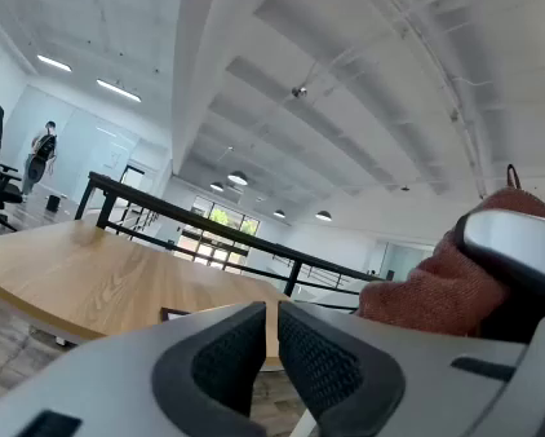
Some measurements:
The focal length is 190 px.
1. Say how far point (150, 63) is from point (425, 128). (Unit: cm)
Approximately 561.8 centimeters.
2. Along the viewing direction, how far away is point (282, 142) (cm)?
Roughly 484.7 centimeters from the viewpoint.
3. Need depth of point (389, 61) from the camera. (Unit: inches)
Somewhere near 72.6 inches.
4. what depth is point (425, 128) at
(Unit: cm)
Roughly 262.4 centimeters.
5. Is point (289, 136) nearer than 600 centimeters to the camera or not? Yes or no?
Yes
